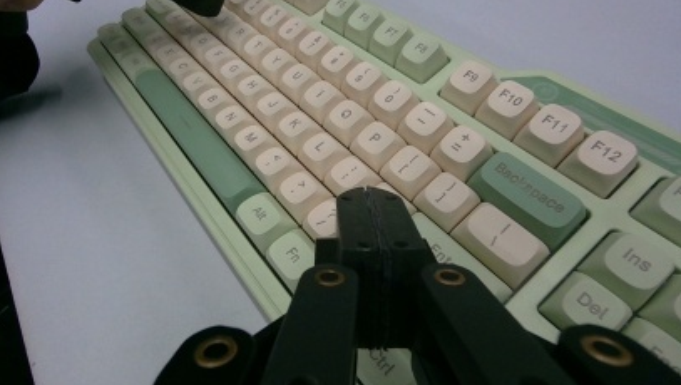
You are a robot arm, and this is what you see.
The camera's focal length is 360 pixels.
depth of the spot at (583, 266)
Measure in meters. Number only.
0.116

Tell me the distance between the camera and the spot at (81, 343). Measure in meters. Number only.
0.156

What is the distance between the camera and the spot at (19, 288), in meters? Number only.
0.176

Estimate the distance from the camera to the spot at (641, 184). Measure in meters. Number only.
0.125

